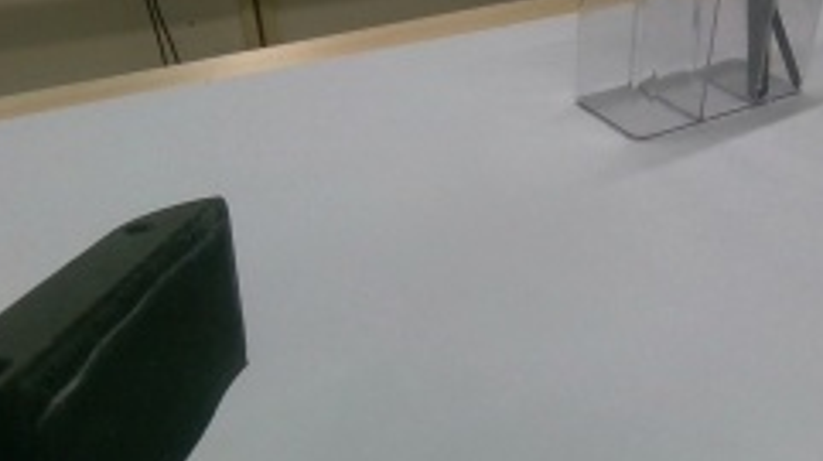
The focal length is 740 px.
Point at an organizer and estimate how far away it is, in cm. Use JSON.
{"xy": [698, 8], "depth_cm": 35.3}
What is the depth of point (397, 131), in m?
0.380
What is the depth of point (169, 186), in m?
0.333
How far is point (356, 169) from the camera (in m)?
0.348
